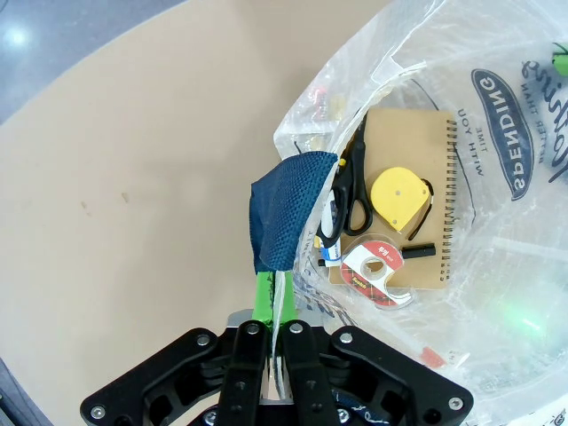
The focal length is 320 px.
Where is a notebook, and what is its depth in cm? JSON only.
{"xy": [404, 137], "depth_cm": 22.5}
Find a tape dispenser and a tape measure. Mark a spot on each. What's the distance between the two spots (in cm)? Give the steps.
Tape dispenser: at (377, 267), depth ≈ 23.4 cm
Tape measure: at (399, 196), depth ≈ 22.3 cm
Difference across the image ≈ 5.4 cm
Depth difference = 23.4 − 22.3 = 1.1 cm
Total distance = √(difference across the image² + depth difference²) = √(5.4² + 1.1²) = 5.5 cm
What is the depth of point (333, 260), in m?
0.23
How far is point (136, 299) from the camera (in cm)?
36.3
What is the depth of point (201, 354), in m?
0.10
